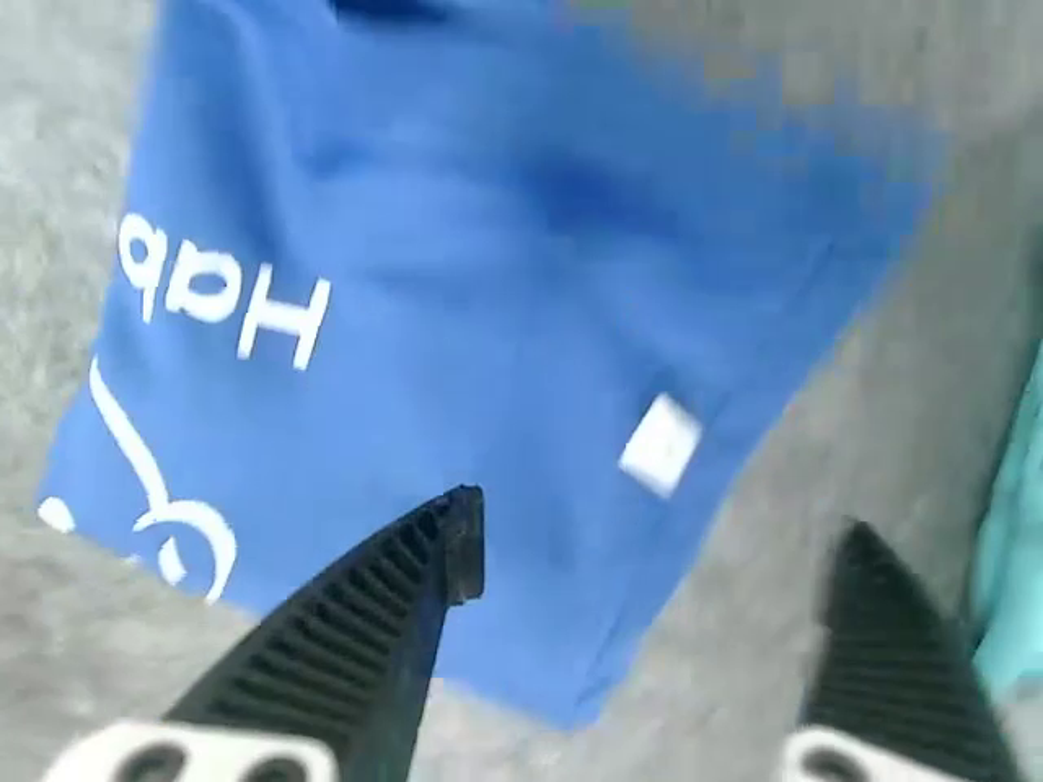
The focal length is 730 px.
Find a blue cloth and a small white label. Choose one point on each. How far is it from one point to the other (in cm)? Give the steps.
Blue cloth: pixel (533, 237), depth ~ 17.4 cm
Small white label: pixel (664, 440), depth ~ 19.0 cm
Offset in the image plane ~ 6.0 cm
Depth offset = 19.0 - 17.4 = 1.6 cm
Straight-line distance = sqrt(offset in the image plane**2 + depth offset**2) = sqrt(6.0**2 + 1.6**2) = 6.2 cm
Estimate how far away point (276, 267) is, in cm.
17.8
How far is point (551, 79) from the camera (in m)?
0.162
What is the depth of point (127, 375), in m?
0.189
